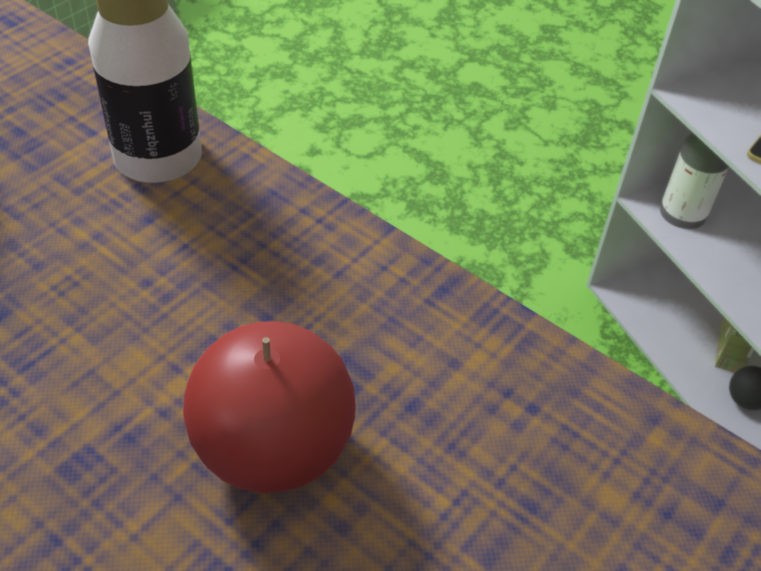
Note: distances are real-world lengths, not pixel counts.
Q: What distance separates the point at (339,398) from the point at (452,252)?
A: approx 50.4 inches
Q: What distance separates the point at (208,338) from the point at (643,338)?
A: approx 46.8 inches
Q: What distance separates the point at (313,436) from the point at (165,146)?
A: approx 7.4 inches
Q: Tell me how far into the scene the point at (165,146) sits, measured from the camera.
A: Roughly 17.5 inches from the viewpoint.
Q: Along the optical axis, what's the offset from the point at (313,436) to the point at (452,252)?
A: Around 50.3 inches deeper.
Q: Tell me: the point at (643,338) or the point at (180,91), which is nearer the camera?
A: The point at (180,91) is closer to the camera.
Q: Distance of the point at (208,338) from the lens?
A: I'd estimate 15.7 inches.
